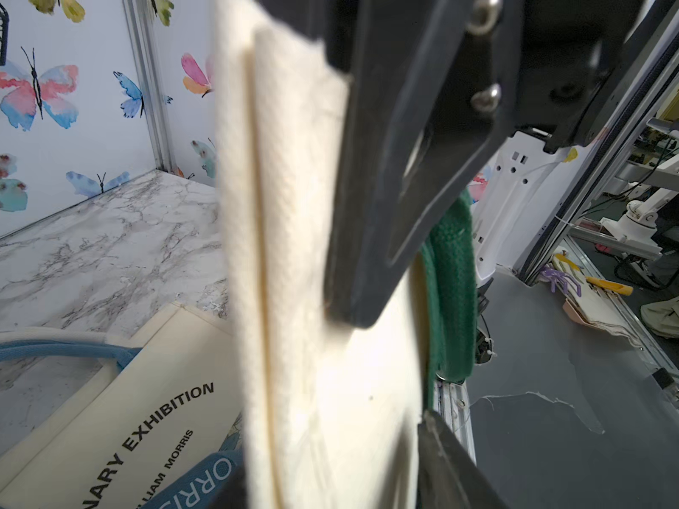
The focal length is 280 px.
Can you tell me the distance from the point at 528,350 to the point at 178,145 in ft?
3.136

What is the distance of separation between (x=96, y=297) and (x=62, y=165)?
0.326m

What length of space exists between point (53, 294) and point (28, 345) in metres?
0.130

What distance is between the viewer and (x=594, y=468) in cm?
39.0

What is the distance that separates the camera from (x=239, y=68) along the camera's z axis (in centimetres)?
4.0

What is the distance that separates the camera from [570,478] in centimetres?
37.5

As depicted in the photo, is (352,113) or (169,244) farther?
(169,244)

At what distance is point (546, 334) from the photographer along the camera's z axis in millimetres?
584

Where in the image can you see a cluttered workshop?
(670, 242)

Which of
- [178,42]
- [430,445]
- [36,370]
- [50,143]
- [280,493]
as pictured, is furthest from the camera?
[178,42]

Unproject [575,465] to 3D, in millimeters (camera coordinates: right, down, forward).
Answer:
(342, 285, 389)

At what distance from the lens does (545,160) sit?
1.022ft

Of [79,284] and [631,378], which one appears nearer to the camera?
[79,284]

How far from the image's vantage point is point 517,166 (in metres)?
0.325

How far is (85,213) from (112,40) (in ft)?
1.121

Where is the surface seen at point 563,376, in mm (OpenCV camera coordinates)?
(419, 213, 507)

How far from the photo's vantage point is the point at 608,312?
25.57 inches

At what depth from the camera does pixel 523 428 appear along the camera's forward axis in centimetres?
41.8
